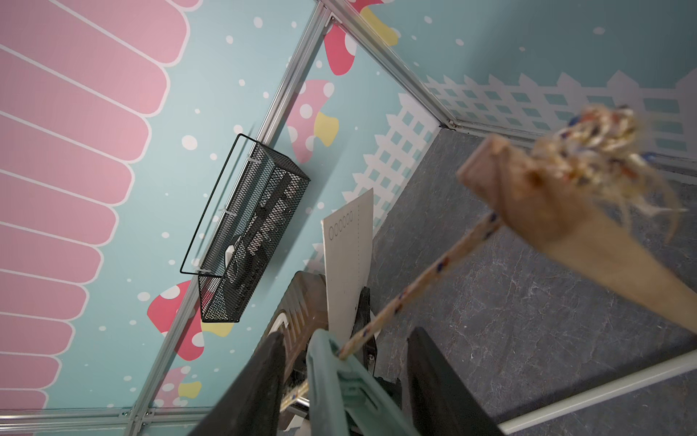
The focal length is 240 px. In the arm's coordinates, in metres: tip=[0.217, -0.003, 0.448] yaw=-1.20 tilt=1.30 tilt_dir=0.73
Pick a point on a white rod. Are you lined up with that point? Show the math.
White rod: at (603, 391)
Spot straight below the gripper: (615, 399)
Offset right in the picture ≈ -0.006 m
Offset up in the picture ≈ 0.008 m
Picture right, in the arm's axes = (cos(yaw), sin(yaw)) = (cos(-1.20), sin(-1.20)) = (0.362, -0.932)
Picture up, in the arm's axes = (-sin(yaw), cos(yaw)) = (0.932, 0.362)
Move = offset right × picture right + offset up × picture up = -0.006 × (0.362, -0.932) + 0.008 × (0.932, 0.362) = (0.005, 0.008) m
New position = tip + move = (0.217, -0.003) + (0.005, 0.008) = (0.222, 0.005) m
Length of the move = √(0.005² + 0.008²) = 0.009 m
Lined up (within 0.02 m)? 0.009 < 0.02, so yes
